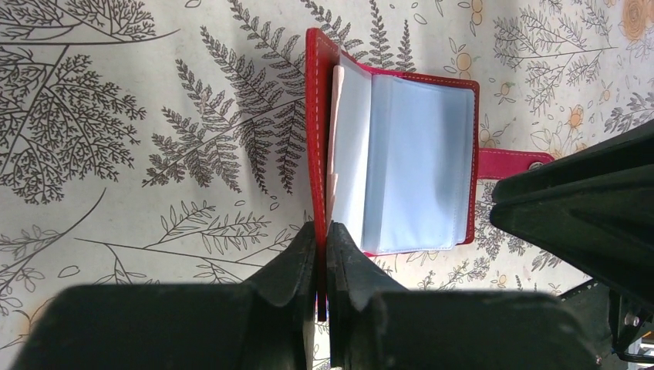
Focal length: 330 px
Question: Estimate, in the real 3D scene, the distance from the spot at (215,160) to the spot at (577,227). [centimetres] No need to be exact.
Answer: 16 centimetres

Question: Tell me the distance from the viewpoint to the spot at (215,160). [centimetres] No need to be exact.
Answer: 15 centimetres

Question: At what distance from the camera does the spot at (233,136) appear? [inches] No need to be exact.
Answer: 6 inches

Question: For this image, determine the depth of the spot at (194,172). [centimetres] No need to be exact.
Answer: 15 centimetres

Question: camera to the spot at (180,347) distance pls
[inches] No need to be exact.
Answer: 1 inch

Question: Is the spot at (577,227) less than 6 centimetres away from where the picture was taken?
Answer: nope

